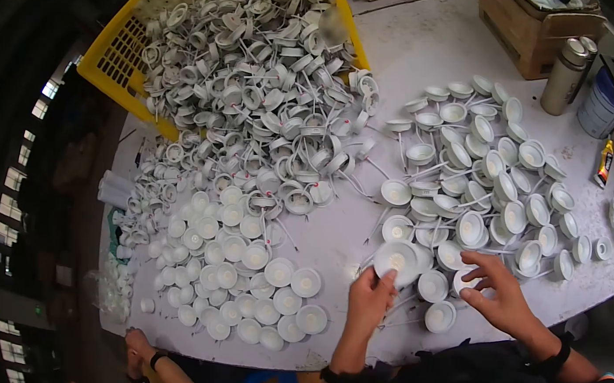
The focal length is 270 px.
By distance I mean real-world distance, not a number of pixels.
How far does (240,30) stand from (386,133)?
0.511 meters

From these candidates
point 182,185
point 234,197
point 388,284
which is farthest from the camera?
point 182,185

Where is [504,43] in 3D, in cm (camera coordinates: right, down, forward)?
(60.2, -48.5, 58.7)

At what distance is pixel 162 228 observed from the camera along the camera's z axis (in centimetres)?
97.5

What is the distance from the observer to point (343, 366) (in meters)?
0.319

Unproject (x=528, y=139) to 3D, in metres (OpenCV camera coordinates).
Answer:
(0.534, -0.131, 0.486)

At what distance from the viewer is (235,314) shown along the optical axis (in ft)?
2.244

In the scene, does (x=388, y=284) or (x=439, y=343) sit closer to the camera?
(x=388, y=284)

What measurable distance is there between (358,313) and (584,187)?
2.152 feet

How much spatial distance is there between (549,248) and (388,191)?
1.367ft

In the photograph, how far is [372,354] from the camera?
518 millimetres

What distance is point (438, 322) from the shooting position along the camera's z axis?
46.8cm

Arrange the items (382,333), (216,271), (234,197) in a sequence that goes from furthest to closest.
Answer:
(234,197)
(216,271)
(382,333)

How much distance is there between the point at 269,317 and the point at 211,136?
24.21 inches

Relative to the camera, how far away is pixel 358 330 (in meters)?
0.335

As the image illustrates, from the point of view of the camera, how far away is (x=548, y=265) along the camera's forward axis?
40.8 centimetres

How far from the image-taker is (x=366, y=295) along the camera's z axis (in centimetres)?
36.1

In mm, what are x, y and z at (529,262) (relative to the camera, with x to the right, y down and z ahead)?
(451, 153, 400)

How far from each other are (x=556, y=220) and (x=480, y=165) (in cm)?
24.6

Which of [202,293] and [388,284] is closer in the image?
[388,284]

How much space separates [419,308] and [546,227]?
34.1 cm

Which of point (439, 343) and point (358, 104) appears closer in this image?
point (439, 343)

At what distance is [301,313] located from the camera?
23.09 inches
